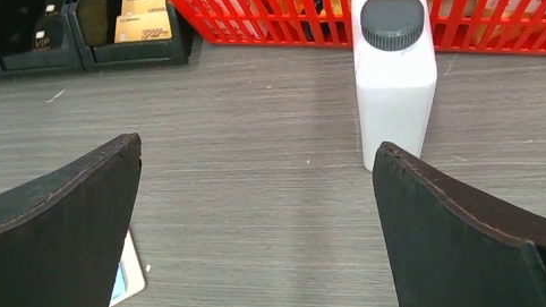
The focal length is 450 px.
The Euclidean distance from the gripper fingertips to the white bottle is 0.13 m.
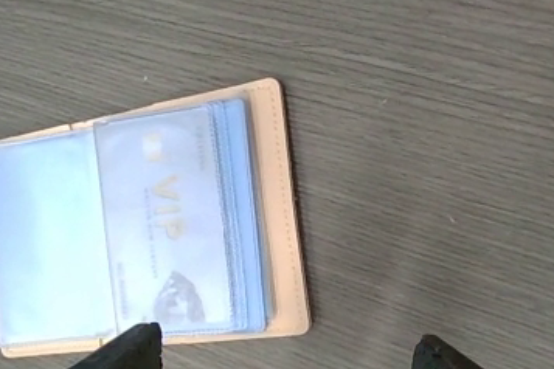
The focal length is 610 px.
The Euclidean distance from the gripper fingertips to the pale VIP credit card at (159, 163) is 0.13 m.
